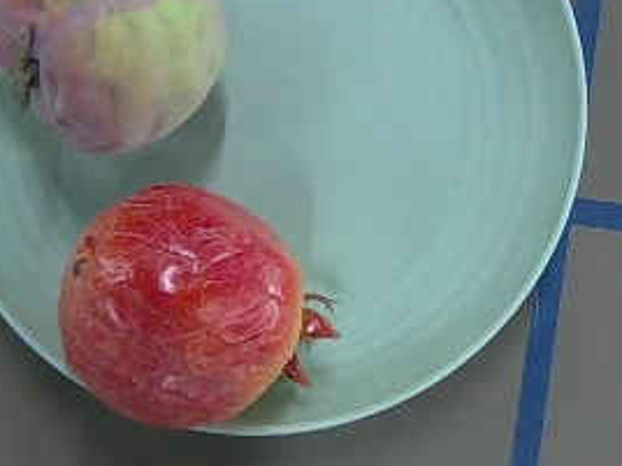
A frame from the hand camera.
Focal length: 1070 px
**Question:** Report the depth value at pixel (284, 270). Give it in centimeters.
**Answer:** 34.5 centimeters.

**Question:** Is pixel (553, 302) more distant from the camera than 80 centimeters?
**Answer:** No.

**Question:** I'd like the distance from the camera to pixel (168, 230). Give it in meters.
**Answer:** Looks like 0.330 meters.

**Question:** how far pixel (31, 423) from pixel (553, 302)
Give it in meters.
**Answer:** 0.200 meters

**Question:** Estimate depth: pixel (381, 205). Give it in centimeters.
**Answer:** Pixel (381, 205) sits about 39.9 centimeters away.

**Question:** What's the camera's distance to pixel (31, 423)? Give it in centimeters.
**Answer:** Pixel (31, 423) sits about 40.2 centimeters away.

